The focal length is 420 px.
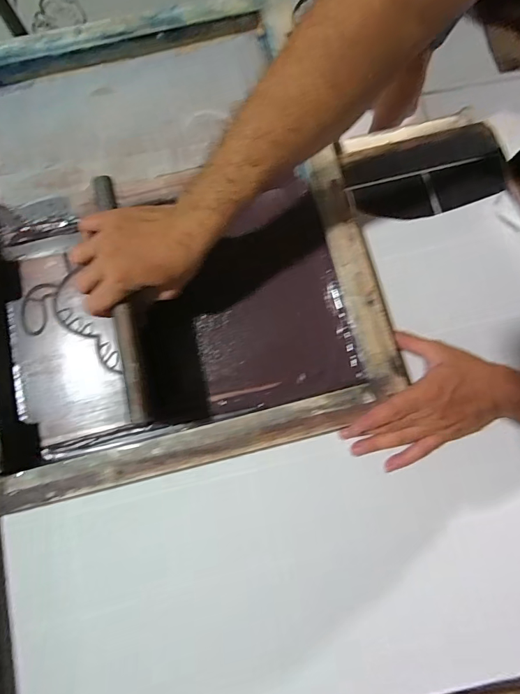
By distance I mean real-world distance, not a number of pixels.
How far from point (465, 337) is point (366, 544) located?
0.26m

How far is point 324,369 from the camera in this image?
49.6 centimetres

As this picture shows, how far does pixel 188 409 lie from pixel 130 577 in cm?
18.9

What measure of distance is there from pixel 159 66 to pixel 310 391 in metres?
0.47

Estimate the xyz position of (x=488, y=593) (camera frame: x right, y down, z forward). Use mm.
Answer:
(243, 257, 485)

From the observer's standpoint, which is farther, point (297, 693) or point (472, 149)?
point (472, 149)

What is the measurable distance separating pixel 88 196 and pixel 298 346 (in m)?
0.32

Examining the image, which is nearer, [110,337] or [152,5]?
[110,337]

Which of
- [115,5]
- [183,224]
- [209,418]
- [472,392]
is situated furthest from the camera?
[115,5]

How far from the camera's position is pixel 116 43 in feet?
1.66

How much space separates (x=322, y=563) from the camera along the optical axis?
0.50 metres

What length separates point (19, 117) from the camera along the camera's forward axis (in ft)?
1.74

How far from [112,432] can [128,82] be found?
1.497ft

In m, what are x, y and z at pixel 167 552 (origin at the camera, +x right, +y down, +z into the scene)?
(-0.104, 0.223, 0.497)

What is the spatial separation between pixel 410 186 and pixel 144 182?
0.34 metres

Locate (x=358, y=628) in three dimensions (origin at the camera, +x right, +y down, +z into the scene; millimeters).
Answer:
(103, 291, 483)

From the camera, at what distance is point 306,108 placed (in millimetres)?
296

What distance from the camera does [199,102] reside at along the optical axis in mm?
522

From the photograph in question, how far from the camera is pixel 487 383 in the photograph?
443 millimetres

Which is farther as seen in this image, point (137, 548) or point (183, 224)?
point (137, 548)

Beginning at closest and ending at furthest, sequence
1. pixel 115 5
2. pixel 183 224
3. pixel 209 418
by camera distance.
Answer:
1. pixel 183 224
2. pixel 209 418
3. pixel 115 5

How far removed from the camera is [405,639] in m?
0.48

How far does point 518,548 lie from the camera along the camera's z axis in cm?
48.9
